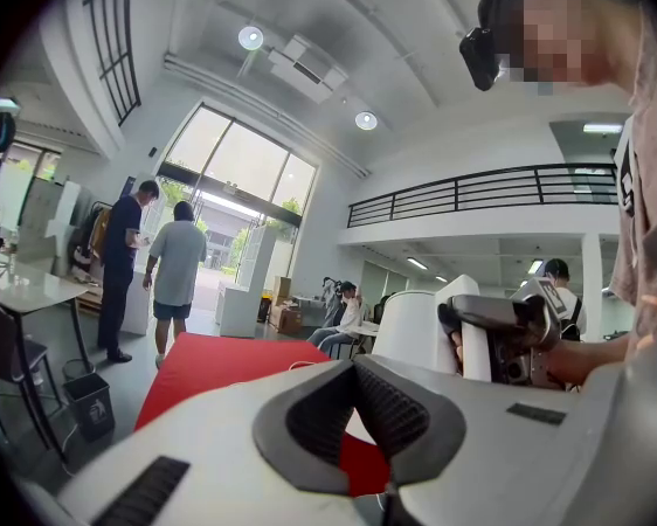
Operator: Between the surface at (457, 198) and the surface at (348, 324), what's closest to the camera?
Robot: The surface at (348, 324).
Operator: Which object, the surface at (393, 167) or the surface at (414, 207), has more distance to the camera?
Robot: The surface at (393, 167).
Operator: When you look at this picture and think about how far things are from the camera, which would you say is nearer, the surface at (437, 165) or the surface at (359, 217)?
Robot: The surface at (437, 165).
